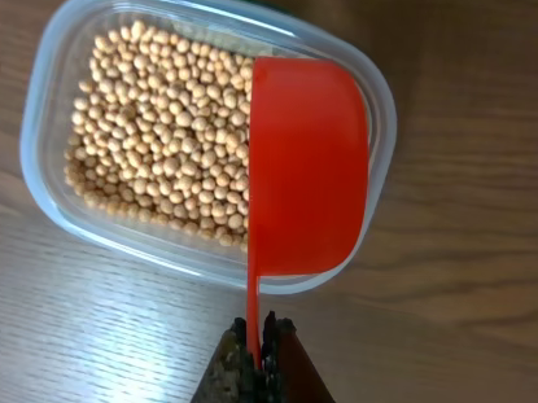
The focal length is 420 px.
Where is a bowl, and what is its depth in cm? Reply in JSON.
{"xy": [240, 26], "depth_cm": 18.0}
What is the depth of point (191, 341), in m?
0.28
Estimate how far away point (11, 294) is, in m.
0.28
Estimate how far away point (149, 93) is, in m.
0.21
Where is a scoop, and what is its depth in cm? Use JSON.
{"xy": [309, 123], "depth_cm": 10.2}
